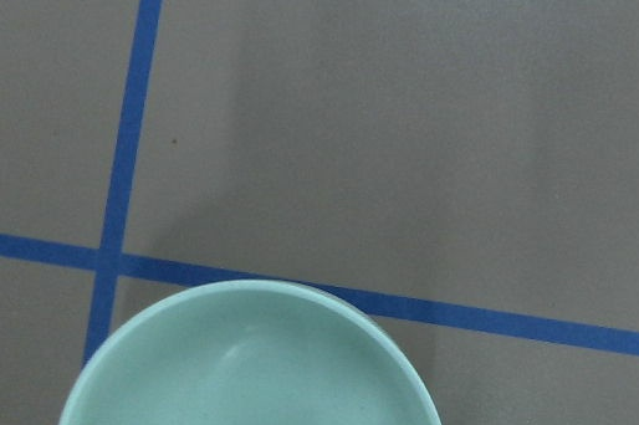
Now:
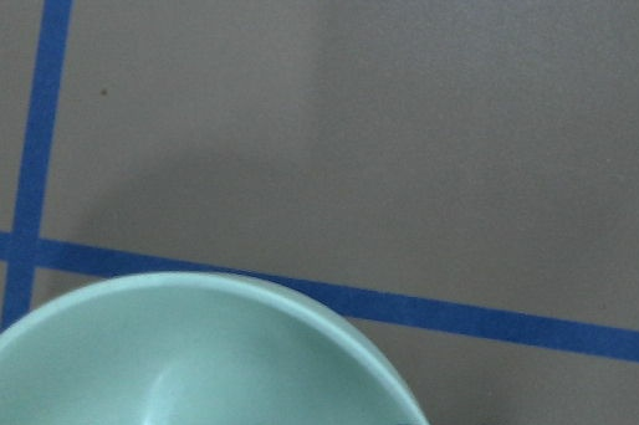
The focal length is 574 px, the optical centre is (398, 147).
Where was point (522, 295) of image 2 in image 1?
[492, 296]
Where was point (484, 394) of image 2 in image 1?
[463, 372]
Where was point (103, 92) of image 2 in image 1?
[174, 141]
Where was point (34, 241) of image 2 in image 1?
[117, 256]
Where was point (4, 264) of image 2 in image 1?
[93, 273]
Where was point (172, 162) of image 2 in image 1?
[226, 195]
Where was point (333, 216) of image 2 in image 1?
[350, 237]
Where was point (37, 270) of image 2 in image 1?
[119, 278]
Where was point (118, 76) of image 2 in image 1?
[185, 129]
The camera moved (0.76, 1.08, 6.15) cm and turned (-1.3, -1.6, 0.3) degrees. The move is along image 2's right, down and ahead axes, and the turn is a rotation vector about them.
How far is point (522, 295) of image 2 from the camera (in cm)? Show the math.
Same point in image 1: (492, 296)
Lens distortion: small
Corrected for the turn = (492, 296) rotated by (1.3, 1.6, -0.3) degrees = (509, 282)
Disparity in x = 509 - 522 = -13 px
Pixels from centre = 509 - 398 = 111 px
Depth = (focal length * move right - pixels from centre * move ahead) / disparity = (574 * 0.76 - 111 * 6.15) / (-13) = (436.24 - 682.65) / (-13) = -246.41 / (-13) = 19.0 cm
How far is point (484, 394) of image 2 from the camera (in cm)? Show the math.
Same point in image 1: (463, 372)
Lens distortion: small
Corrected for the turn = (463, 372) rotated by (1.3, 1.6, -0.3) degrees = (480, 357)
Disparity in y = 357 - 394 = -37 px
Pixels from centre = 357 - 147 = 210 px
Depth = (focal length * move down - pixels from centre * move ahead) / disparity = (574 * 1.08 - 210 * 6.15) / (-37) = (619.92 - 1291.5) / (-37) = -671.58 / (-37) = 18.2 cm
